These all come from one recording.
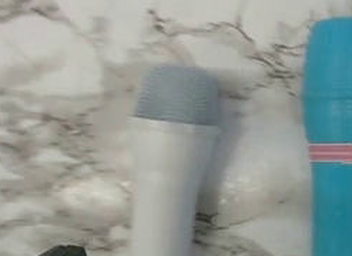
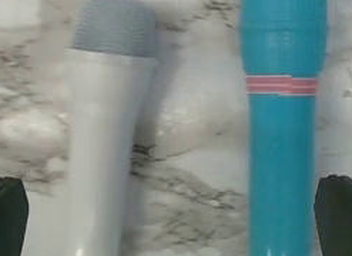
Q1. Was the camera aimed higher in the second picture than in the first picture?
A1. no

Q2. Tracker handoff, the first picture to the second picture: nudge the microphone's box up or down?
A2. up

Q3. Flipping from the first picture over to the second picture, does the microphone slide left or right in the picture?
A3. left

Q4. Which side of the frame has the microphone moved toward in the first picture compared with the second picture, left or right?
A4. right

